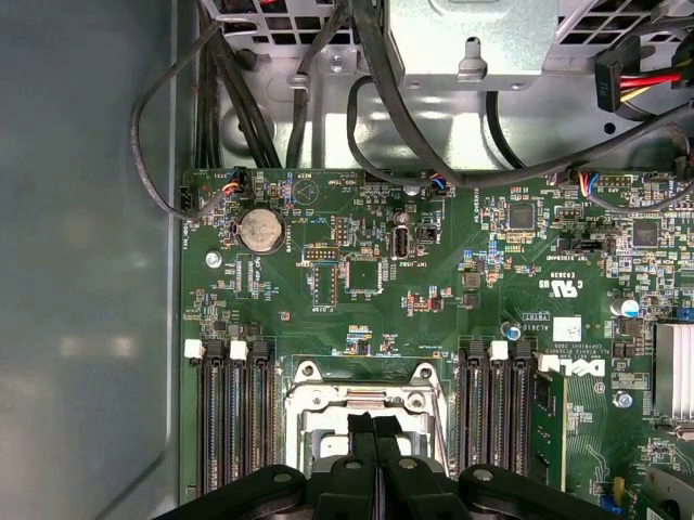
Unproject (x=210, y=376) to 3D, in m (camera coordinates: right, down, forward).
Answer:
(-0.064, 0.052, 0.202)

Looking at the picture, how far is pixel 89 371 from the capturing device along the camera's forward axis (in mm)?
143

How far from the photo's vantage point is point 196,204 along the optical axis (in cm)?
20.6

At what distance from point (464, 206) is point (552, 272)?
0.052 metres

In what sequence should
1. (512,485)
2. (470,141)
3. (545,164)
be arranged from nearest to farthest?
(512,485) < (545,164) < (470,141)

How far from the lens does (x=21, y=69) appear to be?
114 mm

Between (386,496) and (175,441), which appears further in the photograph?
(175,441)

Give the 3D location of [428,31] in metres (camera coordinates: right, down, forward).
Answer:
(0.023, -0.067, 0.122)

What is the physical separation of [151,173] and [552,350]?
0.199 metres

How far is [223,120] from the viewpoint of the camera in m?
0.222

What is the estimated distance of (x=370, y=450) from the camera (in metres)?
0.121

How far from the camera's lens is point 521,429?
198 mm

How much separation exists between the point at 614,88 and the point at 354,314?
142 mm

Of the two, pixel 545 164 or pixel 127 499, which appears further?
pixel 545 164

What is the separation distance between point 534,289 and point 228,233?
0.148 m

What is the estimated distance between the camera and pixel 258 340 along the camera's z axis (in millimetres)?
195

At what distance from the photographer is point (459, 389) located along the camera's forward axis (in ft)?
0.661

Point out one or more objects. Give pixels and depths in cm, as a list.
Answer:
- green motherboard (434, 271): 20.3 cm
